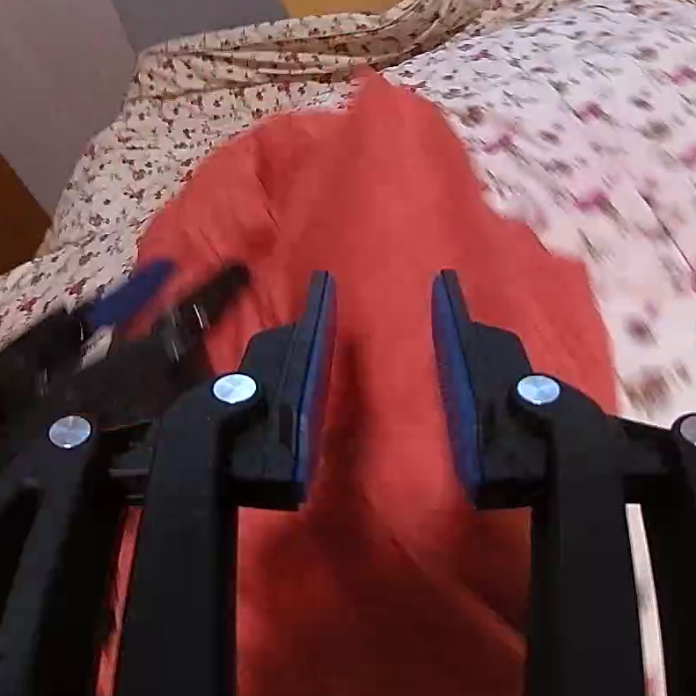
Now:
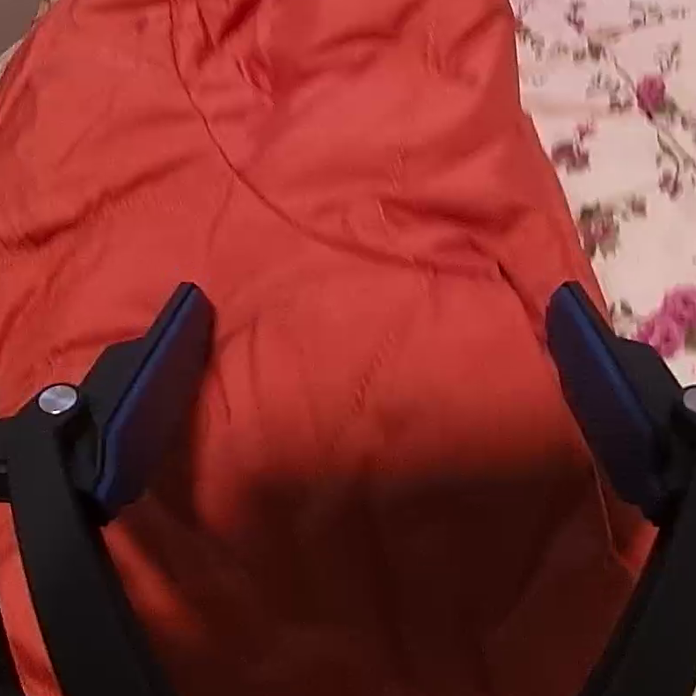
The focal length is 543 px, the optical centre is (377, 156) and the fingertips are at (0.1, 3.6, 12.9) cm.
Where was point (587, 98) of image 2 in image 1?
[659, 282]
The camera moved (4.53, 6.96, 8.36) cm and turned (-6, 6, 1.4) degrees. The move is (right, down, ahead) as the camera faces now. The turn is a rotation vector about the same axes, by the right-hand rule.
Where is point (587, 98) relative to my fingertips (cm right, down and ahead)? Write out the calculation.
Same point in image 1: (659, 282)
Lens distortion: too large to triangulate
Depth by eye ≈ 25.3 cm
Right of the camera ≈ 10.4 cm
Down from the camera ≈ -2.8 cm
Offset = (right, down, depth) - fingertips = (10.4, -2.8, 25.3) - (0.1, 3.6, 12.9) = (10.3, -6.4, 12.4) cm
Between the fingers? no
